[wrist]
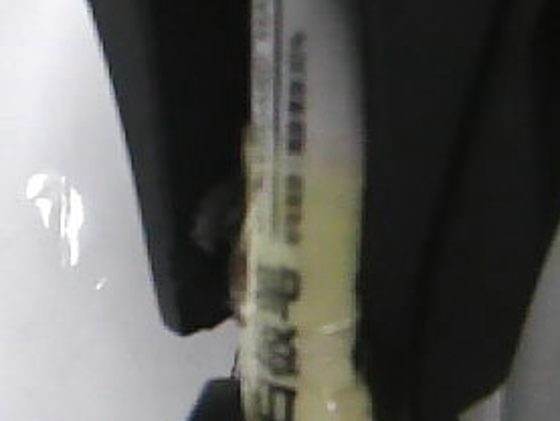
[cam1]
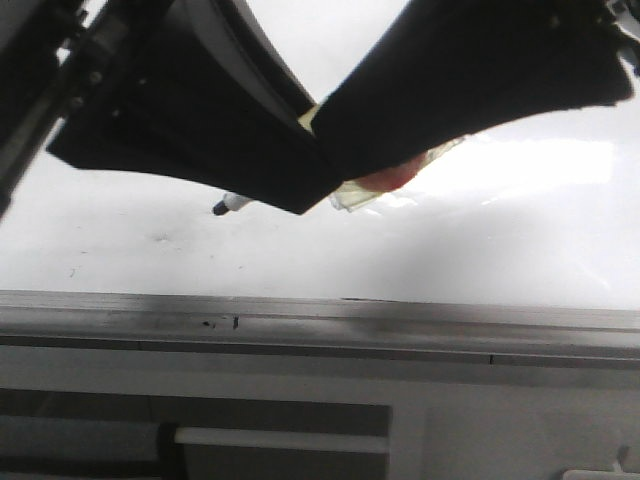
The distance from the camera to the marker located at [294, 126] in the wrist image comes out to 8.4 cm.
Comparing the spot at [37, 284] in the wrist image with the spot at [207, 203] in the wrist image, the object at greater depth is the spot at [37, 284] in the wrist image.
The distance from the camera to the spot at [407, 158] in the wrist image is 8.3 cm.
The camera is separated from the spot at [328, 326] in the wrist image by 9.2 cm.
